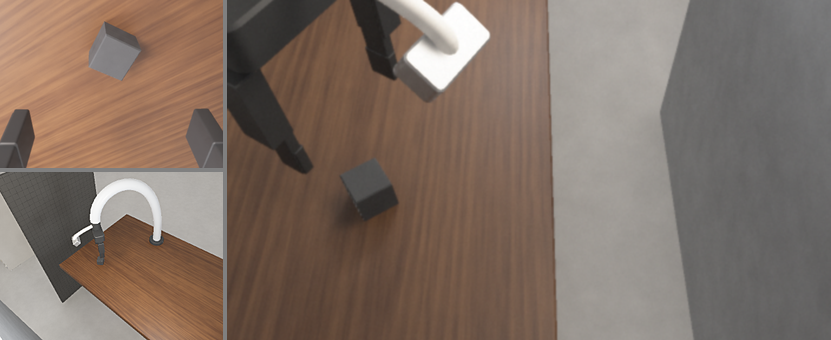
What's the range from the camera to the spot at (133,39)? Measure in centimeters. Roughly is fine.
22

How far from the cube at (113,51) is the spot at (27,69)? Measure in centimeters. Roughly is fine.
10

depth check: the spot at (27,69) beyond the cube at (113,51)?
yes

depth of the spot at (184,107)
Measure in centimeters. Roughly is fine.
29

